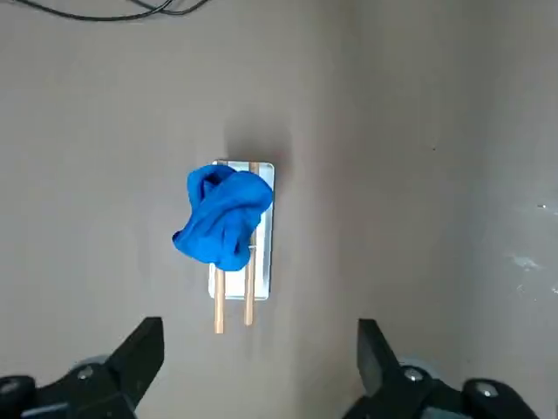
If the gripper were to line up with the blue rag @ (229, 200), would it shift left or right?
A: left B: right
A
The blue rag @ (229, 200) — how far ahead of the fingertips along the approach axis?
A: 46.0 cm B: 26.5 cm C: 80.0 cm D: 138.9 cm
B
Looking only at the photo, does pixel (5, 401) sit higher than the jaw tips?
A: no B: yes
A
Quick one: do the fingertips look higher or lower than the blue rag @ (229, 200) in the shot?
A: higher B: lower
B
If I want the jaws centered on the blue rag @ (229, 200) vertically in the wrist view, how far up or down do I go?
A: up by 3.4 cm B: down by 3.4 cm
A
